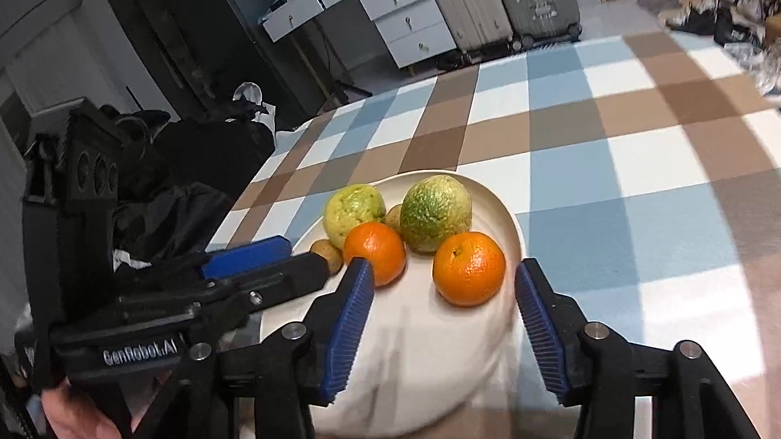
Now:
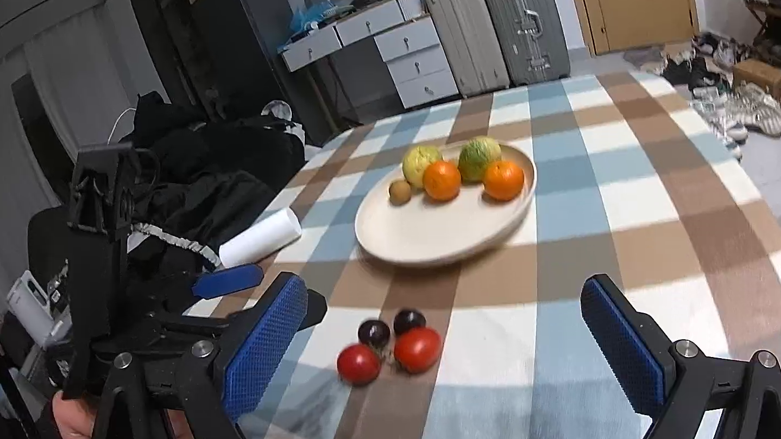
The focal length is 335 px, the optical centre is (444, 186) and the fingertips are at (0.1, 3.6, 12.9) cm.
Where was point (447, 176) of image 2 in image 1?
[378, 253]
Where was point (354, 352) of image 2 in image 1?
out of view
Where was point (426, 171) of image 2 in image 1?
[350, 237]
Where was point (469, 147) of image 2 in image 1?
[412, 203]
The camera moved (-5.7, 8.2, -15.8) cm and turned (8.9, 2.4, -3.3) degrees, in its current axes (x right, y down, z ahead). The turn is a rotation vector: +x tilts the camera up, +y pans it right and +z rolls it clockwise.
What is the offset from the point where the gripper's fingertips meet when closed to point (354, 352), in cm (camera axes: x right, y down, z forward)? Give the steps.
Match in image 1: out of view, so can't triangulate
Depth by eye ~ 20.4 cm
Right of the camera ~ -6.2 cm
Down from the camera ~ 11.5 cm
Offset = (right, down, depth) - fingertips = (-6.2, 11.5, 20.4) - (0.1, 3.6, 12.9) = (-6.3, 7.9, 7.5) cm
Would the fingertips close on that exact spot? no
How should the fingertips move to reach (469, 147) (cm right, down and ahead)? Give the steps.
Match in image 1: (412, 203)
Lens distortion: small
Without the rotation = (412, 203) rotated by (-8.9, -2.4, 3.3) degrees = (394, 254)
Disparity in y = 254 - 147 = 107 px
Pixels from centre = 254 - 186 = 68 px
Depth = (focal length * move down - pixels from centre * move ahead) / disparity = (335 * 8.2 - 68 * (-15.8)) / 107 = (2747 - (-1074.4)) / 107 = 3821.4 / 107 = 35.7 cm
Right of the camera = (x - centre x) * depth / focal length = (469 - 444) * 35.7 / 335 = 2.7 cm
Down from the camera = (y - centre y) * depth / focal length = (147 - 186) * 35.7 / 335 = -4.2 cm
Offset = (right, down, depth) - fingertips = (2.7, -4.2, 35.7) - (0.1, 3.6, 12.9) = (2.6, -7.8, 22.8) cm
Would the fingertips close on that exact spot? no
